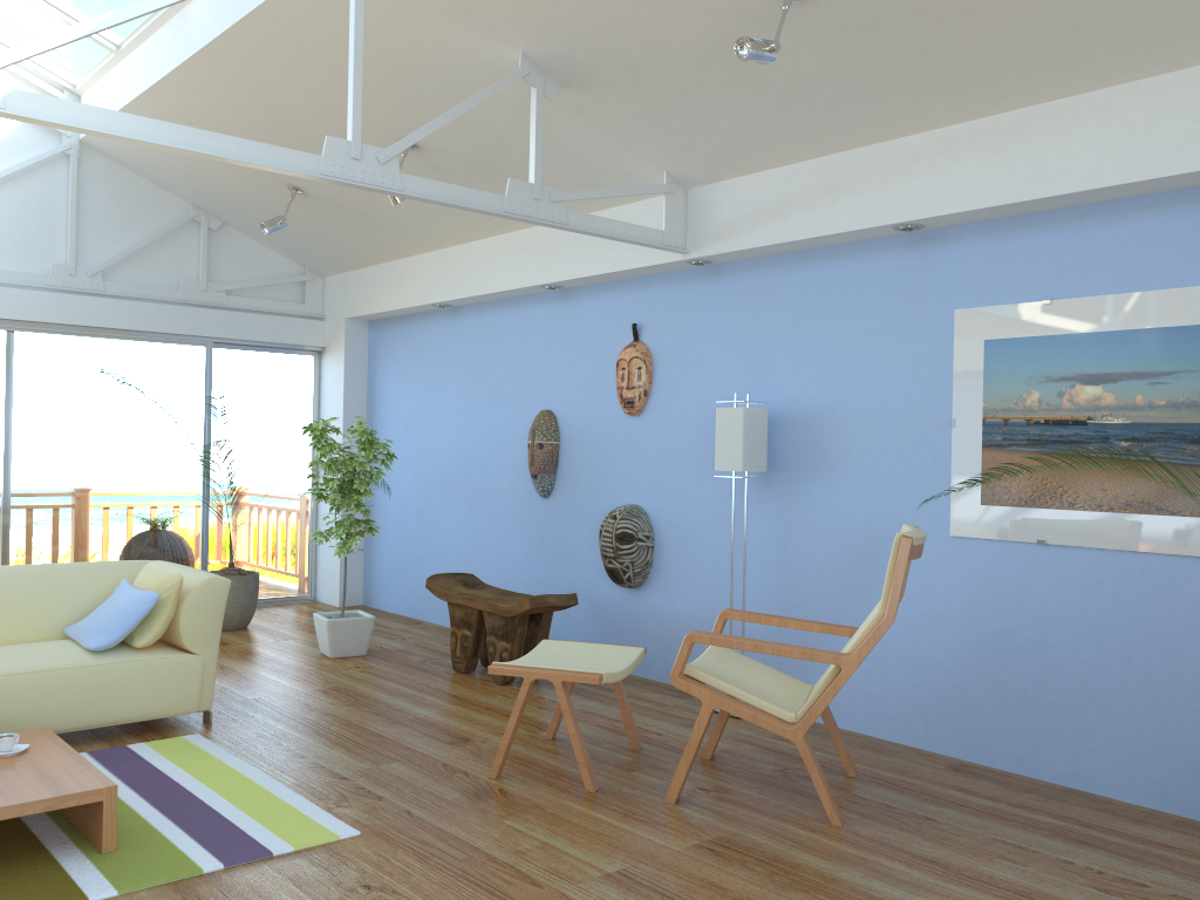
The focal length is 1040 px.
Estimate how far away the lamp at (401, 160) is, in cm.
563.0
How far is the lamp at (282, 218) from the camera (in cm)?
666.7
